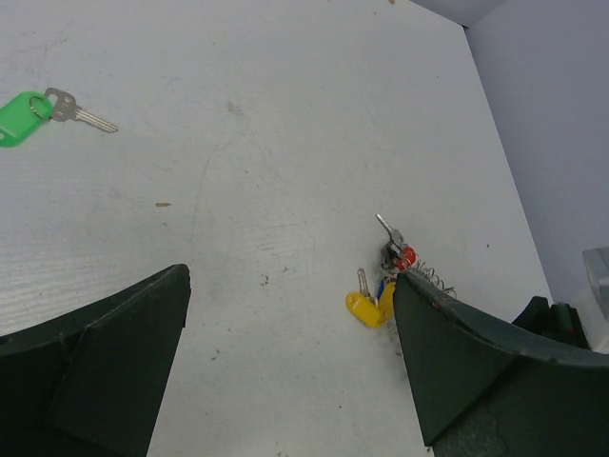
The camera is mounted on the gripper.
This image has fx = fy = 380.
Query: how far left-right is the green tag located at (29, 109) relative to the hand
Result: Left 7.6 inches
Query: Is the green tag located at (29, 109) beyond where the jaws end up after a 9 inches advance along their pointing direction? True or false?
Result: False
